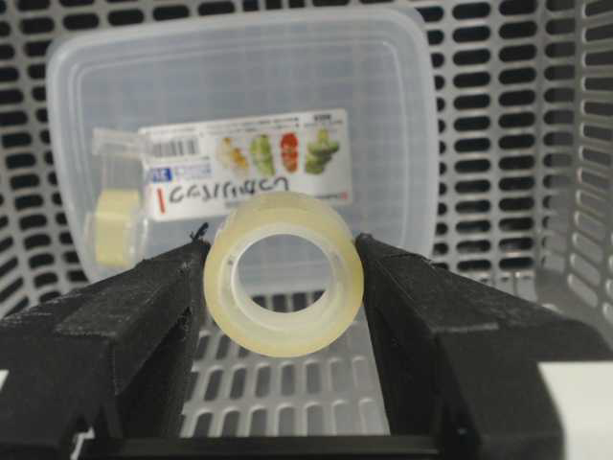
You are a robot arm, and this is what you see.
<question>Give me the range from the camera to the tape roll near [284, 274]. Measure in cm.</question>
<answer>about 35.6 cm</answer>
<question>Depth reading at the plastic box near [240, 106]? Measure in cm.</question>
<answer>about 33.2 cm</answer>
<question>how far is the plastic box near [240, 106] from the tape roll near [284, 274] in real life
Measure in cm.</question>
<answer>about 9.9 cm</answer>
